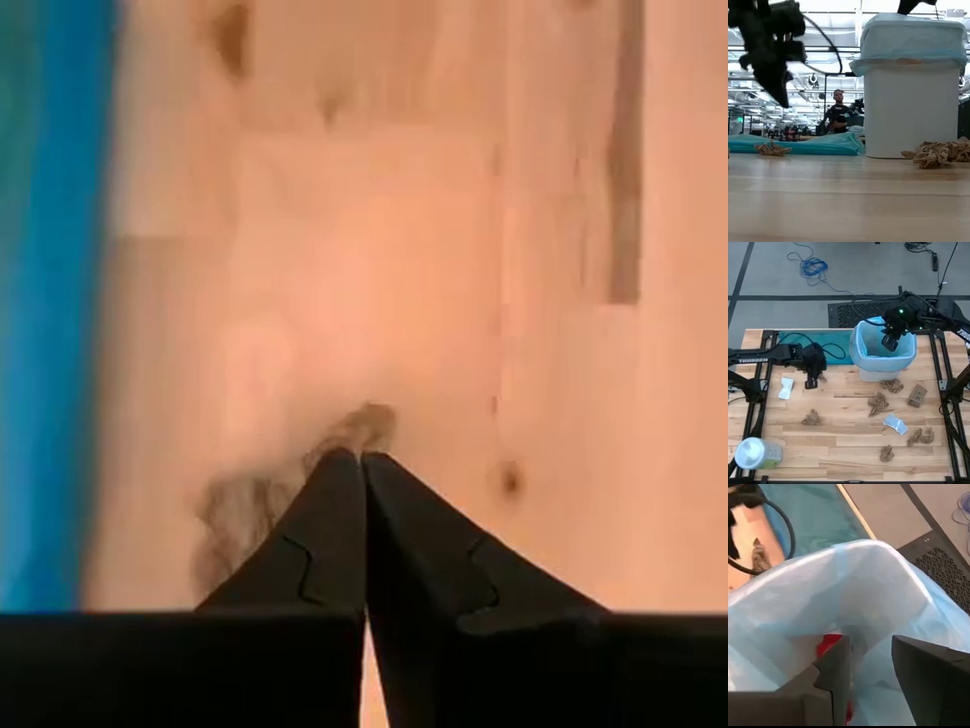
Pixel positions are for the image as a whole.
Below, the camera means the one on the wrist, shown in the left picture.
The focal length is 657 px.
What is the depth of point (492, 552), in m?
0.07
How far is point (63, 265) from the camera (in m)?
0.20
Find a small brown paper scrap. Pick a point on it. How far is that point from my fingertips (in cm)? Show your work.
Where the fingertips would meet: at (371, 486), depth ≈ 11.0 cm
Small brown paper scrap: at (263, 496), depth ≈ 20.8 cm
Ahead = object depth - fingertip depth = 20.8 - 11.0 = 9.8 cm
Right of the fingertips ≈ -2.5 cm
Down from the fingertips ≈ 2.1 cm
Distance = sqrt(ahead^2 + right^2 + down^2) = sqrt(9.8^2 + (-2.5)^2 + 2.1^2) = 10.3 cm
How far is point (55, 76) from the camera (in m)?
0.20
